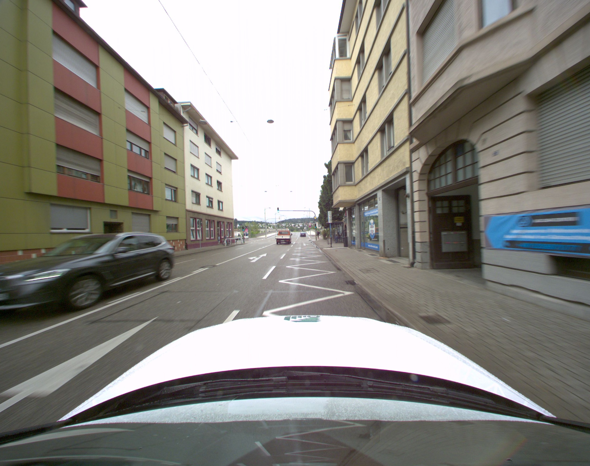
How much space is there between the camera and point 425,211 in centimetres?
775

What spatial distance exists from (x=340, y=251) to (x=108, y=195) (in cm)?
1573

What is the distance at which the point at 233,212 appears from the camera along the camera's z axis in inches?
1622

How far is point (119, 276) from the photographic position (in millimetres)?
5725

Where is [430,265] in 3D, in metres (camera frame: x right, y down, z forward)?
(4.58, 1.15, 7.68)

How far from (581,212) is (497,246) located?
1.57m

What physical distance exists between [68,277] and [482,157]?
9411 millimetres

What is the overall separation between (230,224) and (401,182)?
3490 cm

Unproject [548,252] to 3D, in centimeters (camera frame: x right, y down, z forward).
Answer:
(416, 35, 367)

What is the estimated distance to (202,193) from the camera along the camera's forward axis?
1128 inches

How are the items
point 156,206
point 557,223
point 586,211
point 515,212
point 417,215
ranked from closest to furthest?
point 586,211
point 557,223
point 515,212
point 417,215
point 156,206

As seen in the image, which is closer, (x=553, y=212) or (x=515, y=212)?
(x=553, y=212)

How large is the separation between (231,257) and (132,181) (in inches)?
415

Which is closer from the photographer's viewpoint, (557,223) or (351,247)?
(557,223)

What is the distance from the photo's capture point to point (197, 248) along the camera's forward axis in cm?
2305

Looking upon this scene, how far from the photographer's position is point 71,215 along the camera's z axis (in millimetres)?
12401

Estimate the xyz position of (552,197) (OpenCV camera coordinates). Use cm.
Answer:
(411, -55, 358)

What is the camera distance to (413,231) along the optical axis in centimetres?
819

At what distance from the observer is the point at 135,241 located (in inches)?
331

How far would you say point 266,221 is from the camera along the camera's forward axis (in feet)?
221

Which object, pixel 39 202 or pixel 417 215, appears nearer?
pixel 417 215

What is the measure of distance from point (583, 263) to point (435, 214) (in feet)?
14.5

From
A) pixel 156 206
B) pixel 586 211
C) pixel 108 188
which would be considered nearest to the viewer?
pixel 586 211
